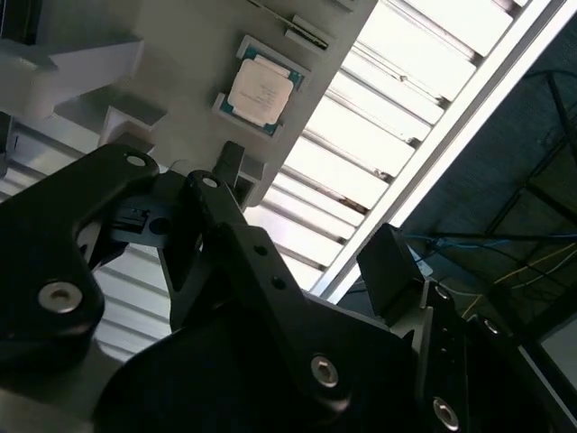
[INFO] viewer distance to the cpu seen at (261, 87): 28 centimeters
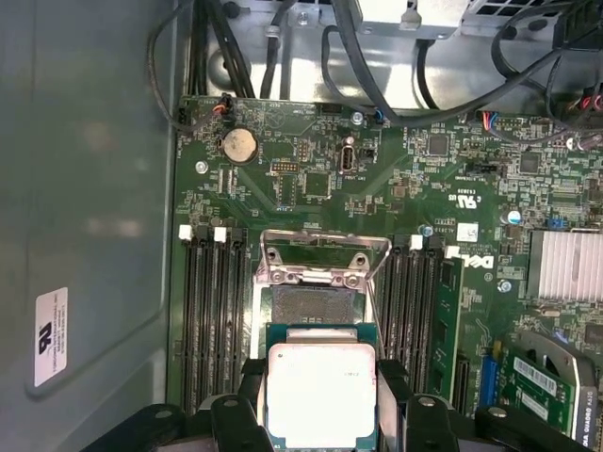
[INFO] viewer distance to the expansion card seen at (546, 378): 18 centimeters
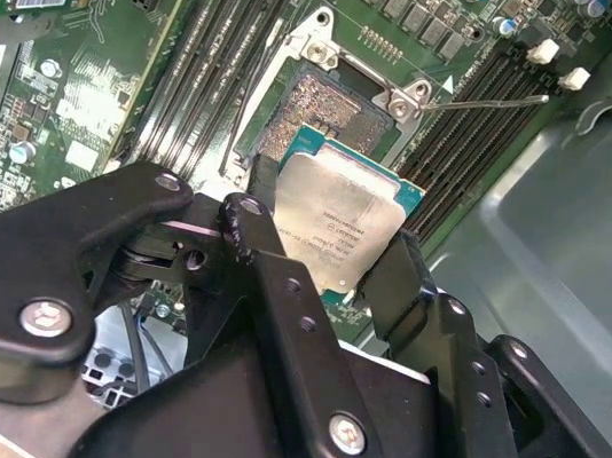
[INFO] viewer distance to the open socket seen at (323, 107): 22 centimeters
